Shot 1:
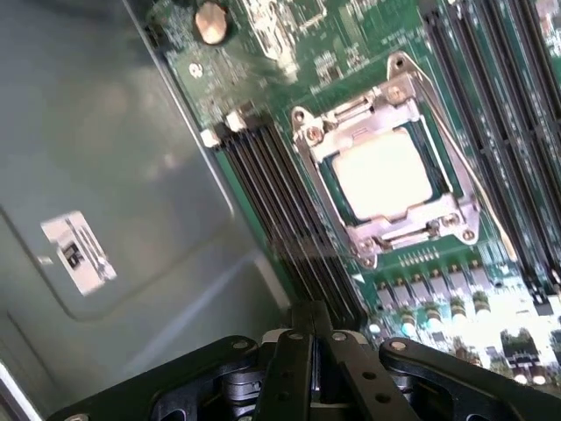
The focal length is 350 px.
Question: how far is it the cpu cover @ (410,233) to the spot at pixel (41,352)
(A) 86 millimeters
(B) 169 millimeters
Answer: B

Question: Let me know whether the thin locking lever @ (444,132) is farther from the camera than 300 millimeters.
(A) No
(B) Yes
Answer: A

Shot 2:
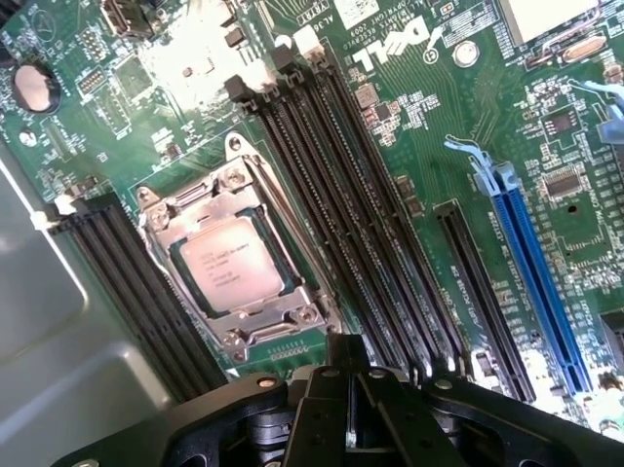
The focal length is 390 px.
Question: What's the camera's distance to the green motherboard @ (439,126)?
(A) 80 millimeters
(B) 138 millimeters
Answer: B

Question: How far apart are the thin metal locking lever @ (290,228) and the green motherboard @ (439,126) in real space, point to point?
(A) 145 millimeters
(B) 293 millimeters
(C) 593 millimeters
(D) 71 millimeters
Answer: D

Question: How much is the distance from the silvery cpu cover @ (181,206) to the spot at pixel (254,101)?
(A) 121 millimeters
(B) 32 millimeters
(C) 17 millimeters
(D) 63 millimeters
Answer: D

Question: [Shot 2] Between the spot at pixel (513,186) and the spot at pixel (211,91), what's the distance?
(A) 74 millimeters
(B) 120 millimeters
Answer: B

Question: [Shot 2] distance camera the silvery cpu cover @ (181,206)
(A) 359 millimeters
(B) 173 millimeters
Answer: B

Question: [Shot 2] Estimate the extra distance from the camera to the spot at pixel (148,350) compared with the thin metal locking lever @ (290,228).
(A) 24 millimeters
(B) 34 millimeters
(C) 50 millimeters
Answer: C

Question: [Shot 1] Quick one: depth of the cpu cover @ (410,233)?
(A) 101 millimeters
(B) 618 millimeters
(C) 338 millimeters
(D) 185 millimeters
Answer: D

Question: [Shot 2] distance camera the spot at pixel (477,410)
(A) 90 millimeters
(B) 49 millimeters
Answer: A

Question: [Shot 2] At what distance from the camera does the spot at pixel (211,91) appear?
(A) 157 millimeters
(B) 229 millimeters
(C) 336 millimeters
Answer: A

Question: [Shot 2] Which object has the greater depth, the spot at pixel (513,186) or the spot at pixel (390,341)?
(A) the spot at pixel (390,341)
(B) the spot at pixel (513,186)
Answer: A

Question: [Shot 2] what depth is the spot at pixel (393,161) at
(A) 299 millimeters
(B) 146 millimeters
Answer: B

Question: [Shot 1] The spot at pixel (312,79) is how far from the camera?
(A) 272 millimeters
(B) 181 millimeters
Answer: B

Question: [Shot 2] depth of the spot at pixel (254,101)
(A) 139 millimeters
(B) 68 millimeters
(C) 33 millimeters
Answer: A

